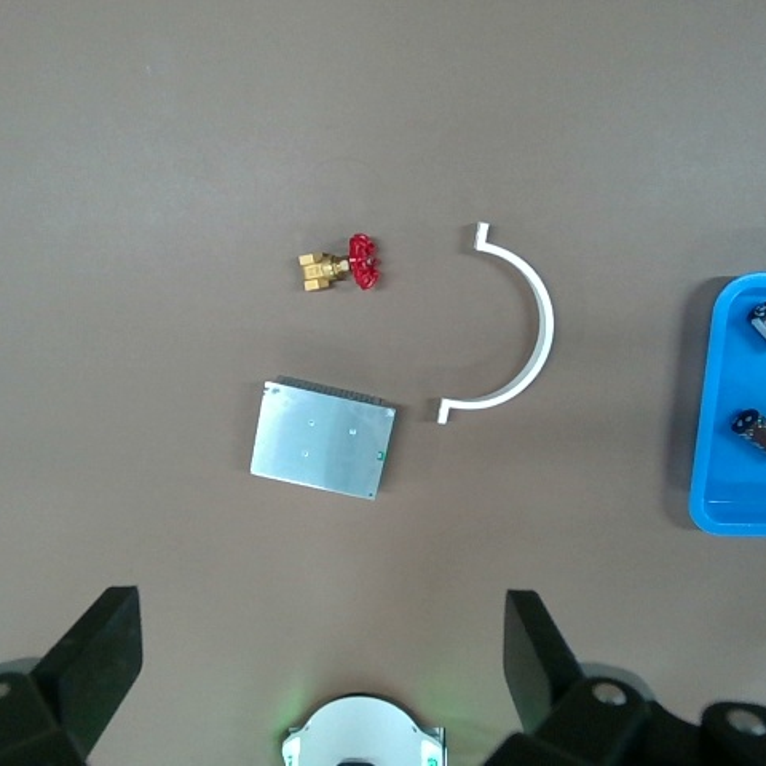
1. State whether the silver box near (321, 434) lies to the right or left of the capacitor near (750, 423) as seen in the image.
left
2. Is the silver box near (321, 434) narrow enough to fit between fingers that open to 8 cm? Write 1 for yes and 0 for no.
0
